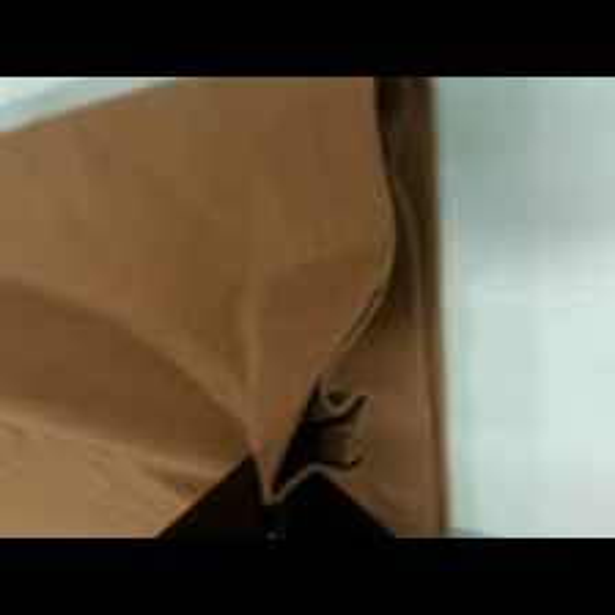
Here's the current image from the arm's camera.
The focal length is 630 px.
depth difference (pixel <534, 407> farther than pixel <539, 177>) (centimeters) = 2.7
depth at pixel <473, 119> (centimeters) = 16.0
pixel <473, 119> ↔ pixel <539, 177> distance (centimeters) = 2.2
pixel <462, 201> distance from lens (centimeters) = 17.0
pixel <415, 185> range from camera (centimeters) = 17.5
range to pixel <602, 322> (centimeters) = 16.2
